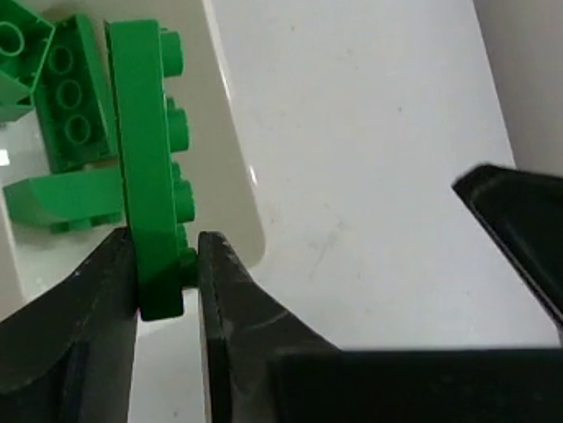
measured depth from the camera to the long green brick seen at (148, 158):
130 millimetres
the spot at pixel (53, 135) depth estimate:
276 millimetres
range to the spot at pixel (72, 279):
107 millimetres
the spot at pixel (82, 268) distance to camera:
114 millimetres
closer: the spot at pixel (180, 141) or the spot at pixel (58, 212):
the spot at pixel (180, 141)
